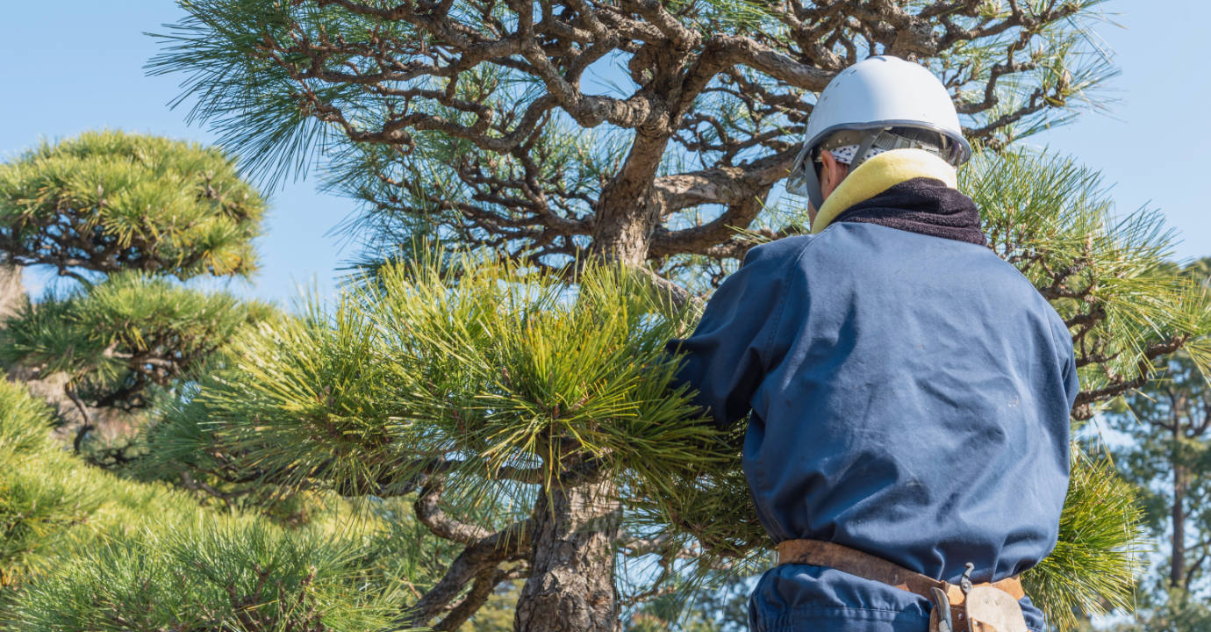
I want to know how far the white hard hat is from the camera. Give it in m.
=> Roughly 1.61 meters.
